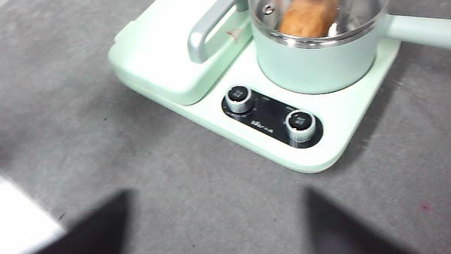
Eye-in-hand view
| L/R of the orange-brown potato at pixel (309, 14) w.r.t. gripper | right |
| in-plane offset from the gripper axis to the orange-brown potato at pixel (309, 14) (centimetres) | right 10.6, then up 4.0 |
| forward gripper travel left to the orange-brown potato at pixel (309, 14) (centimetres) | 29.9 |
